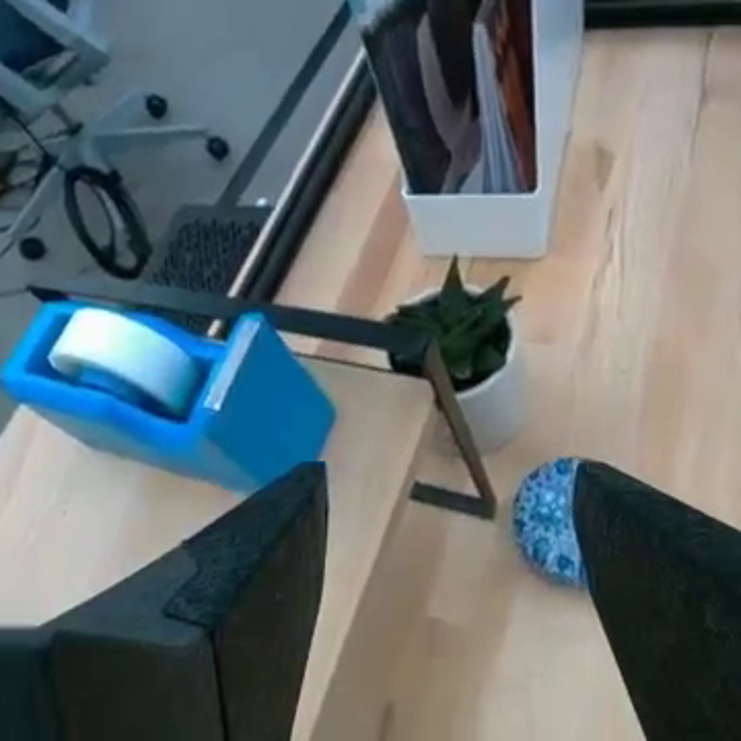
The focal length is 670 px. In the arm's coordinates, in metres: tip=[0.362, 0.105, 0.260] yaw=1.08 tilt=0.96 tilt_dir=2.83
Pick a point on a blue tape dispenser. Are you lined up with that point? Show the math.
Blue tape dispenser: at (155, 381)
Spot straight below the gripper: (552, 710)
Gap right in the picture ≈ -0.117 m
Gap up in the picture ≈ 0.085 m
Picture right, in the arm's axes = (cos(yaw), sin(yaw)) = (cos(1.08), sin(1.08)) = (0.471, 0.882)
Picture up, in the arm's axes = (-sin(yaw), cos(yaw)) = (-0.882, 0.471)
Move = gap right × picture right + gap up × picture up = -0.117 × (0.471, 0.882) + 0.085 × (-0.882, 0.471) = (-0.130, -0.063) m
Target = tip + move = (0.362, 0.105) + (-0.130, -0.063) = (0.232, 0.042) m
Distance to move = √((-0.130)² + (-0.063)²) = 0.144 m
Lined up (within 0.02 m)? 0.144 ≥ 0.02, so no
